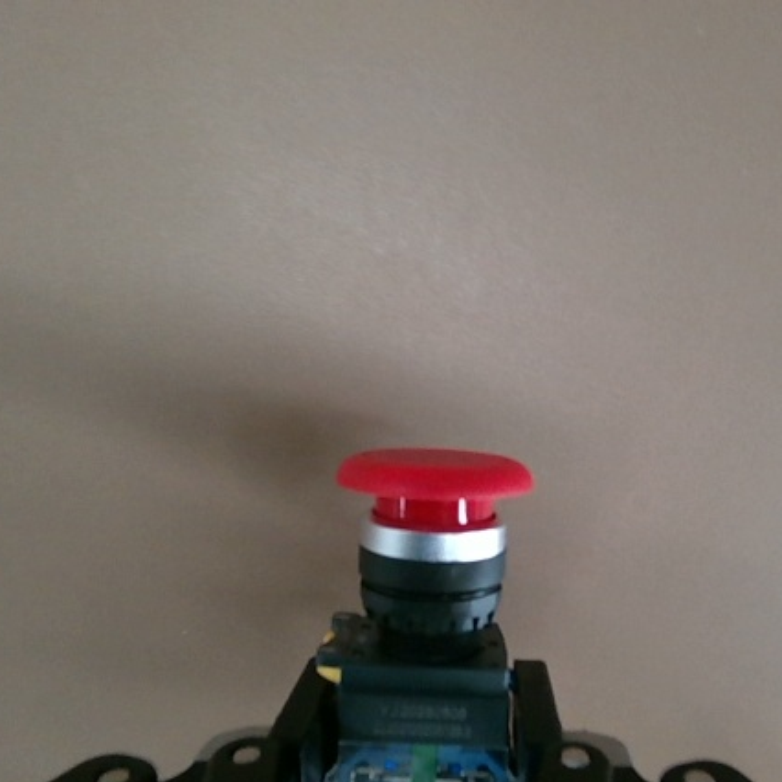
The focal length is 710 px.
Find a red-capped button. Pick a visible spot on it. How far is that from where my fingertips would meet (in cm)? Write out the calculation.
Where the fingertips would meet: pixel (431, 702), depth ≈ 16.4 cm
Red-capped button: pixel (426, 487), depth ≈ 13.8 cm
Forward = object depth - fingertip depth = 13.8 - 16.4 = -2.6 cm
Right of the fingertips ≈ 0.1 cm
Down from the fingertips ≈ -5.1 cm
Straight-line distance = √(forward² + right² + down²) = √((-2.6)² + 0.1² + (-5.1)²) = 5.7 cm
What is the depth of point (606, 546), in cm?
29.5
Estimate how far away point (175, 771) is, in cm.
28.2
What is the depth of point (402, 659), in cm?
13.7
